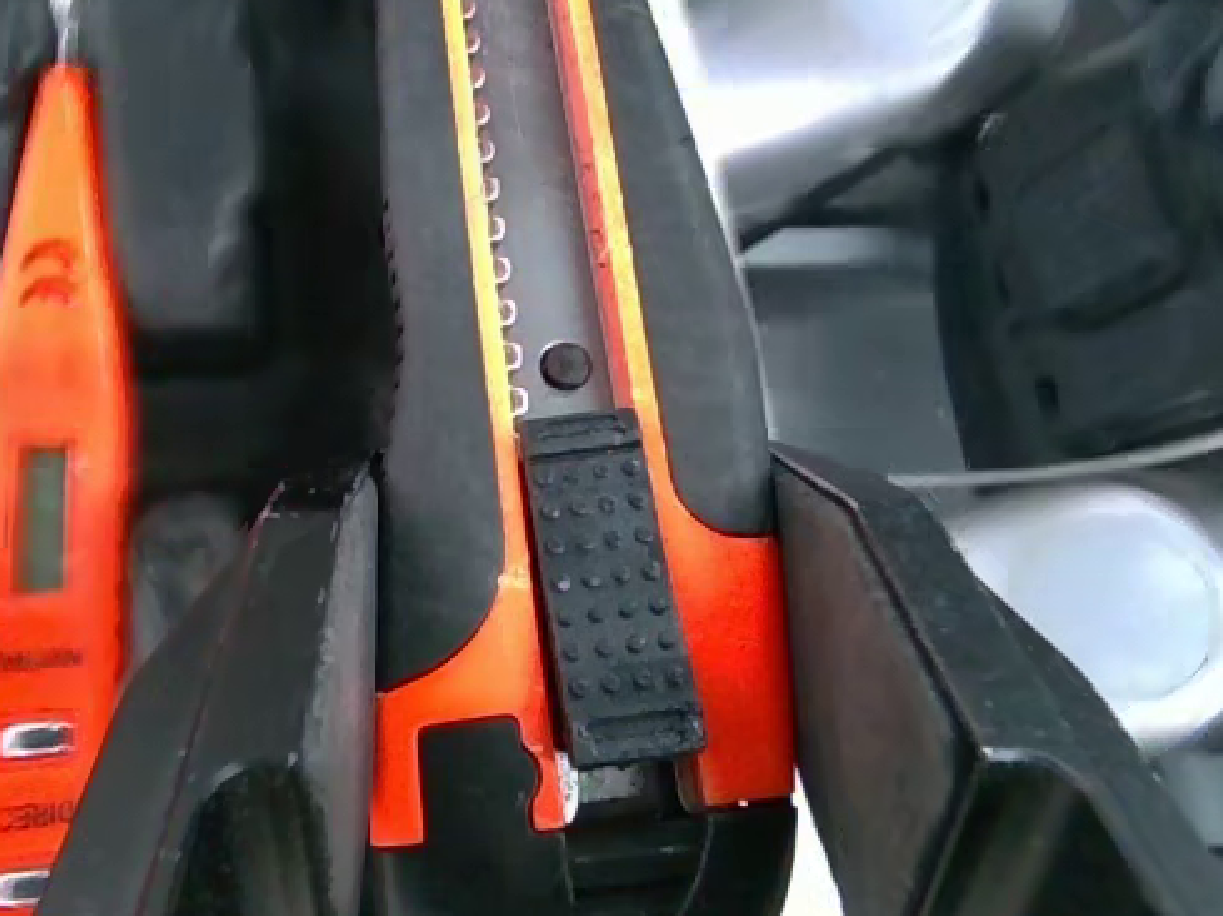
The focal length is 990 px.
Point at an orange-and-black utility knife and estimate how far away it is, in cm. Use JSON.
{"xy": [583, 734], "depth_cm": 8.4}
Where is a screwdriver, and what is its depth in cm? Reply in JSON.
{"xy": [46, 479], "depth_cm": 10.7}
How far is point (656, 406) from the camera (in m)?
0.097
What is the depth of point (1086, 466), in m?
0.325
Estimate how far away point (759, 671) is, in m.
0.088
